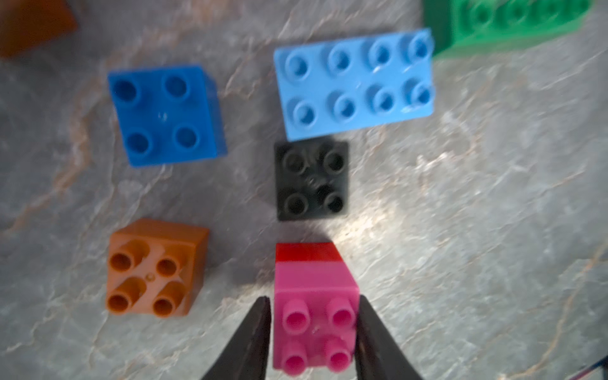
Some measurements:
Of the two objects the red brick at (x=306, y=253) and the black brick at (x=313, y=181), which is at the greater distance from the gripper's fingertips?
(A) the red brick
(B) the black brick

B

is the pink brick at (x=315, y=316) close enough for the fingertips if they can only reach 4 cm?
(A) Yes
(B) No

A

